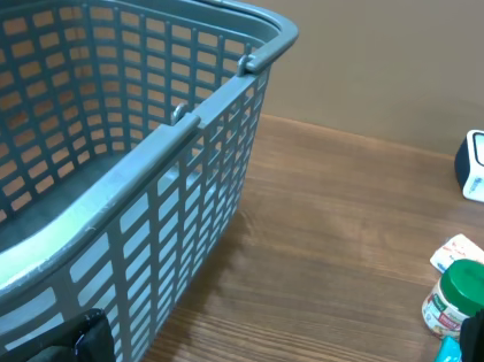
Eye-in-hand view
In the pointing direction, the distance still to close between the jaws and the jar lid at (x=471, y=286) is 26 centimeters.
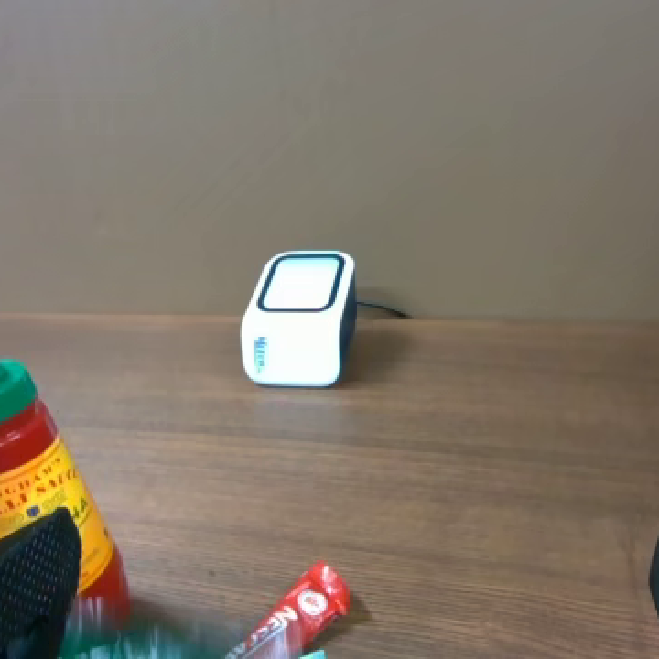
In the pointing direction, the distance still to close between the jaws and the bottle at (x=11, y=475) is 12 centimeters.
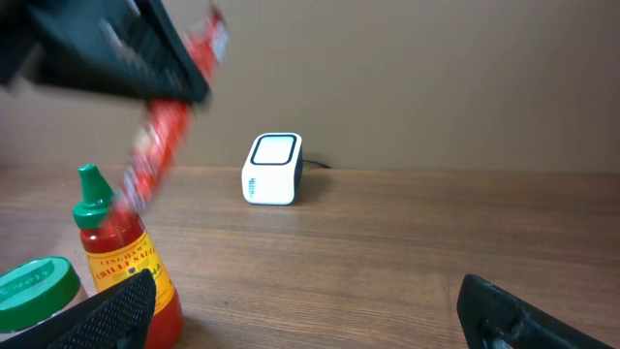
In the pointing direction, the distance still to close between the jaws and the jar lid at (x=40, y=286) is 12 centimeters.
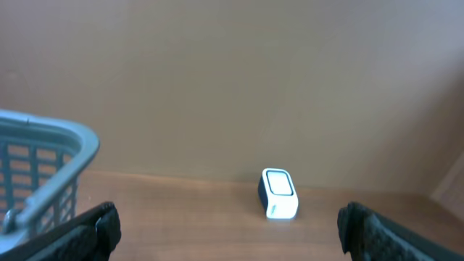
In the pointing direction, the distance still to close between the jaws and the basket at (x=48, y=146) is 19 centimeters.
